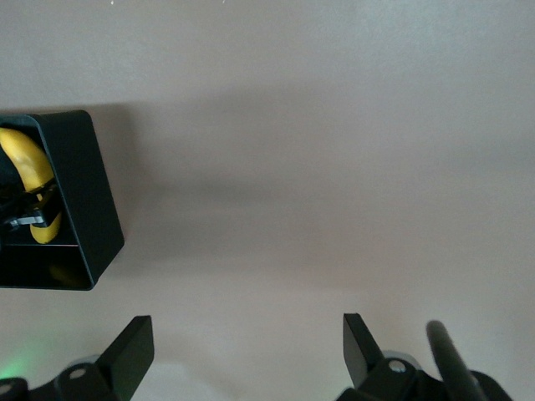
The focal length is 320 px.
Should the TCP slide left or right to align with the banana?
left
wrist cam says up or down from the gripper's centerline for the banana?
up
Along the gripper's forward direction, how far do the fingertips have left to the banana? Answer in centimeters. Roughly is fine.
26
